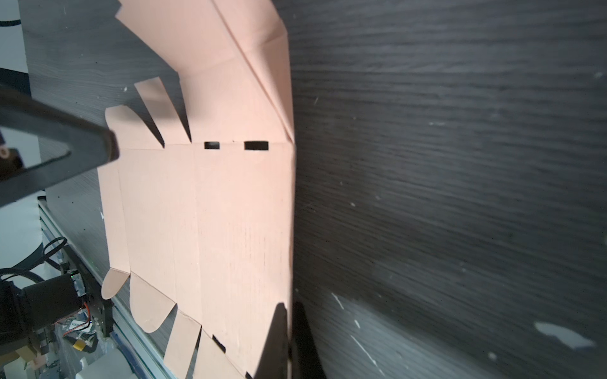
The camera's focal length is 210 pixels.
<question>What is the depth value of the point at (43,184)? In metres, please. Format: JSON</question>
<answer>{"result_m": 0.094}</answer>
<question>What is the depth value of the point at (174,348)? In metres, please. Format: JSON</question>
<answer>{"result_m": 0.185}</answer>
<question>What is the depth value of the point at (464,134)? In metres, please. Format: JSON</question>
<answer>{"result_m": 0.082}</answer>
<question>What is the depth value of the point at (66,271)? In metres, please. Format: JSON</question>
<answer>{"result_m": 0.358}</answer>
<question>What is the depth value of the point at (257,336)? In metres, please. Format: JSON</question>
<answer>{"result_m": 0.126}</answer>
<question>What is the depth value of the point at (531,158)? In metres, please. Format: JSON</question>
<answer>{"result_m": 0.075}</answer>
